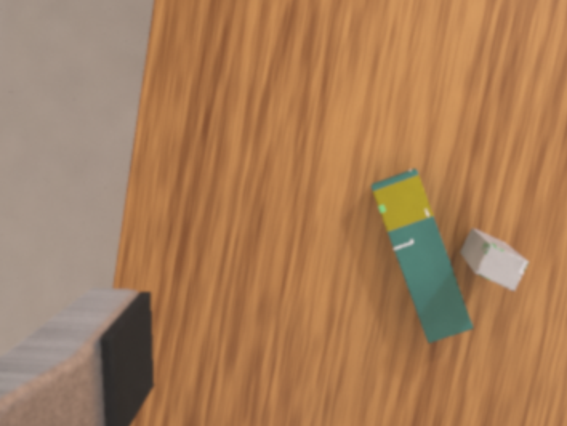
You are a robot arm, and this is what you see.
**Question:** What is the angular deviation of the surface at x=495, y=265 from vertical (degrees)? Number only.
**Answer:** 90

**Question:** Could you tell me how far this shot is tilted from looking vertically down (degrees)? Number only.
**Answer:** 11

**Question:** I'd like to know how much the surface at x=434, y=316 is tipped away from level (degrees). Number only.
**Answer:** 0

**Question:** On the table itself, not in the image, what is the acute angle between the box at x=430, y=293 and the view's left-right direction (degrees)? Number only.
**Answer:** 69

